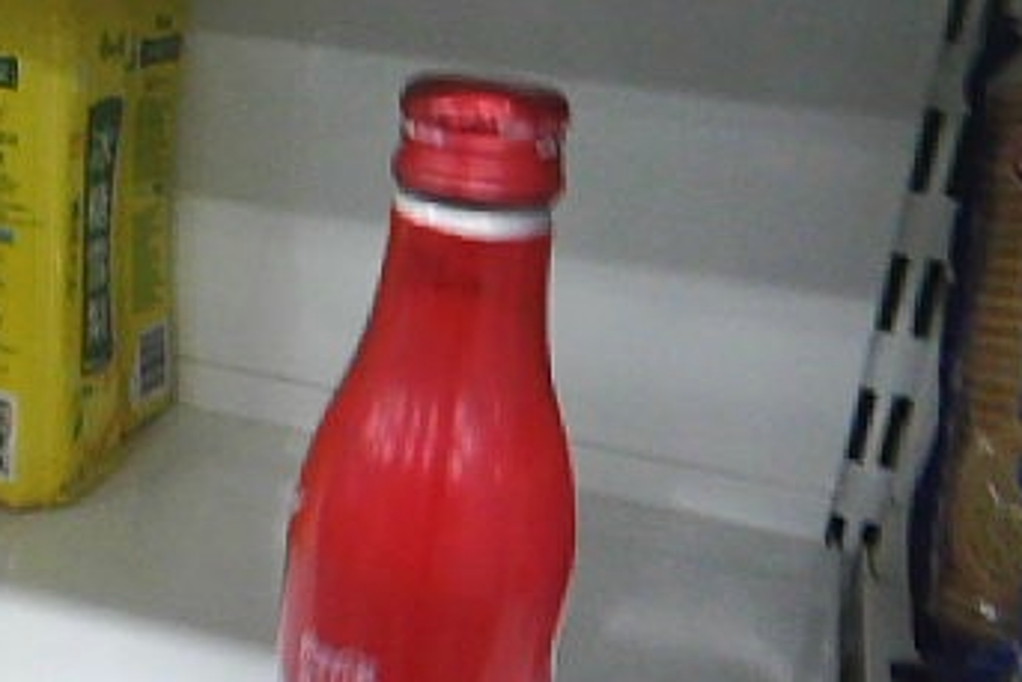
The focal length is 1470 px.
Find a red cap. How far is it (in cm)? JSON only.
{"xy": [481, 144], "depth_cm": 23.2}
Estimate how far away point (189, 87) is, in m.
0.562
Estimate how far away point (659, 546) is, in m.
0.527
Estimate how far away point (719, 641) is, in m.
0.467
